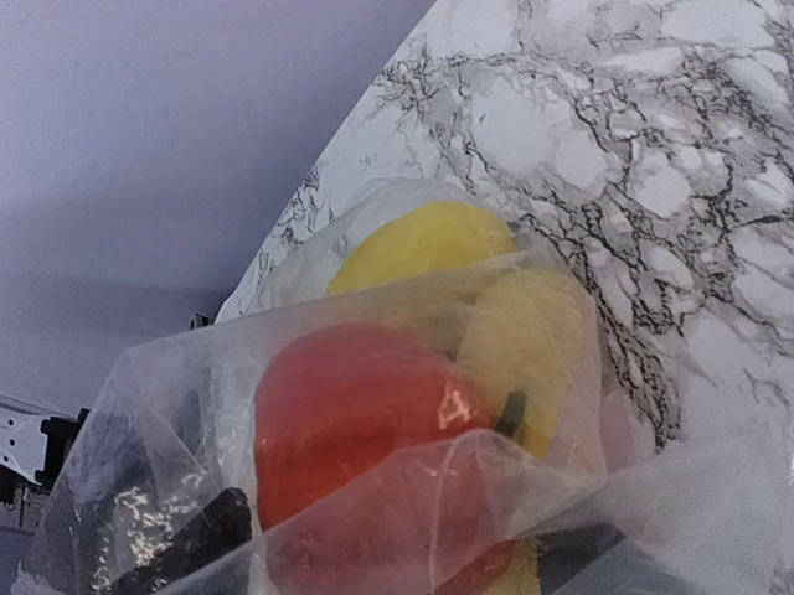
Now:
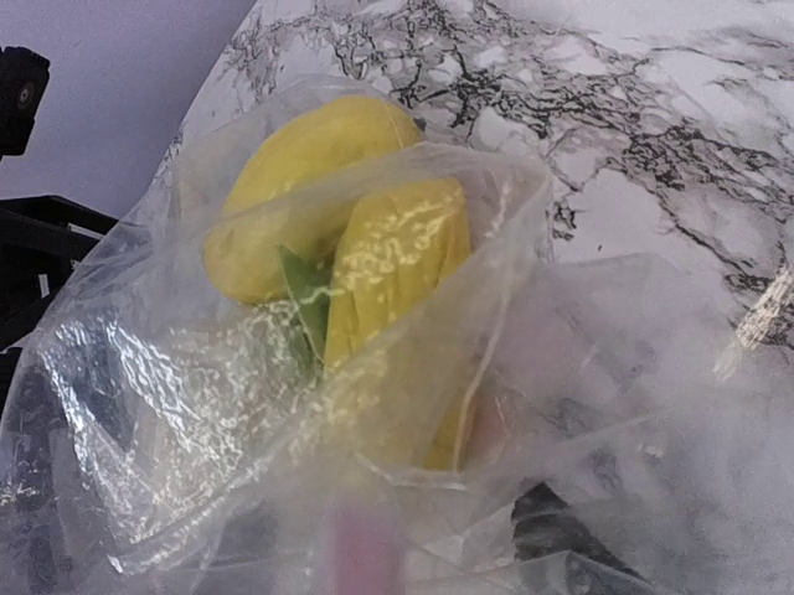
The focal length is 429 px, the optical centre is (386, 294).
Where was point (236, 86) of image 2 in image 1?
[402, 130]
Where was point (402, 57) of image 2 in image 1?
[698, 147]
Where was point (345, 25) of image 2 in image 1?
[583, 77]
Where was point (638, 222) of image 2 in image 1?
out of view
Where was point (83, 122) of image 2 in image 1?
[192, 147]
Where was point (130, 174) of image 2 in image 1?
[244, 213]
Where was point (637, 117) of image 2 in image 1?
out of view
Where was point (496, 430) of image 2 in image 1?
out of view
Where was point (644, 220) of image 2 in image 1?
out of view
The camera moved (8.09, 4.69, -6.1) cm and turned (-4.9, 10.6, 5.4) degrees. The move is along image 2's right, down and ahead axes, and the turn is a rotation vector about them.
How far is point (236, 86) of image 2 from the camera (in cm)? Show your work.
Match in image 1: (402, 130)
Lens distortion: too large to triangulate
Depth: about 33.5 cm
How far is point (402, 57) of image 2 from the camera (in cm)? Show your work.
Match in image 1: (698, 147)
Lens distortion: too large to triangulate
Depth: about 20.4 cm
